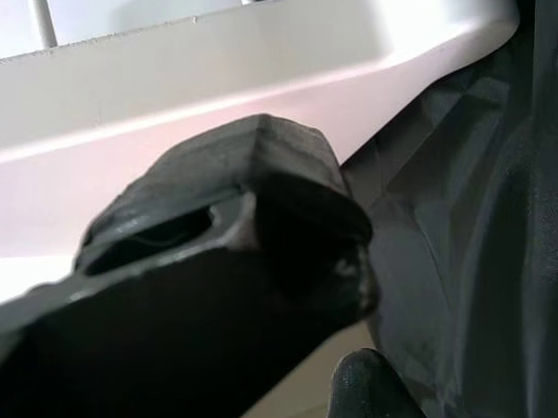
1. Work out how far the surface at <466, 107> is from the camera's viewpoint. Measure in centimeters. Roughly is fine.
17
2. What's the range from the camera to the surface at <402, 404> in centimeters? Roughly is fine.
9
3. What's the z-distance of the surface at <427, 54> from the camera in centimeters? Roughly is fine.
14
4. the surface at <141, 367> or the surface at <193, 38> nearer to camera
surface at <141, 367>
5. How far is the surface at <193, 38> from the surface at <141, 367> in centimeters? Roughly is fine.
12
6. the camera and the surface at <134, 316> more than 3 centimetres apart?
Yes
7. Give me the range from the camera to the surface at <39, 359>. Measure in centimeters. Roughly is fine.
5
